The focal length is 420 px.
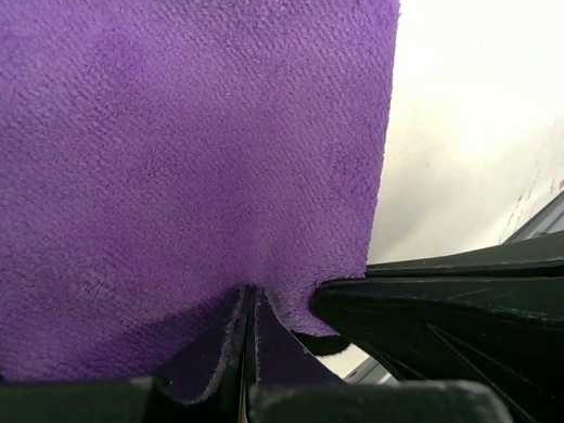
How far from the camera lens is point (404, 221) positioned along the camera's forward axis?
23.8 centimetres

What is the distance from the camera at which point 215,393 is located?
64 mm

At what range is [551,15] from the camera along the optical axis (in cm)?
35.5

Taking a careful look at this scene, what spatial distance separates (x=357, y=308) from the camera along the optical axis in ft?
0.42

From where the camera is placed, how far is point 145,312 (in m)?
0.12

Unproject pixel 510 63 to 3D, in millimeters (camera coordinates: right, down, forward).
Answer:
(166, -108, 310)

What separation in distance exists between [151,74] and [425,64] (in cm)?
16.8

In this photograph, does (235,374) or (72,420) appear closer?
(72,420)

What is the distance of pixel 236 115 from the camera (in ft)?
0.40

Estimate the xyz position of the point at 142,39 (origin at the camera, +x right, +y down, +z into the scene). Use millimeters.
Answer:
(-34, -42, 105)

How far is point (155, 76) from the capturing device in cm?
10.8

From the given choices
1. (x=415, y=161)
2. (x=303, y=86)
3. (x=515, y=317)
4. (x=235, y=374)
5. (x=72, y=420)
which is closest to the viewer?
(x=72, y=420)

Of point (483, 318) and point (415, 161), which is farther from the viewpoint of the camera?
point (415, 161)

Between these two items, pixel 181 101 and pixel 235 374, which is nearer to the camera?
pixel 235 374

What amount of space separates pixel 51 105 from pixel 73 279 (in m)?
0.04

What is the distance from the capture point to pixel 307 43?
4.67 inches

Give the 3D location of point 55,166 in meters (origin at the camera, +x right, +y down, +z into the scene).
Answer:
(-0.053, -0.011, 0.098)

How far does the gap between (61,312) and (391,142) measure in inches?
6.63

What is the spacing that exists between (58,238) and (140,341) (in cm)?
3.9

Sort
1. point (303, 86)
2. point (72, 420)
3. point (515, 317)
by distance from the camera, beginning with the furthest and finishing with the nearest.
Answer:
point (303, 86), point (515, 317), point (72, 420)

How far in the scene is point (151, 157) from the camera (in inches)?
4.39

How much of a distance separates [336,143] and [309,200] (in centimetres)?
1.9

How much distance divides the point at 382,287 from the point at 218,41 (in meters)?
0.08
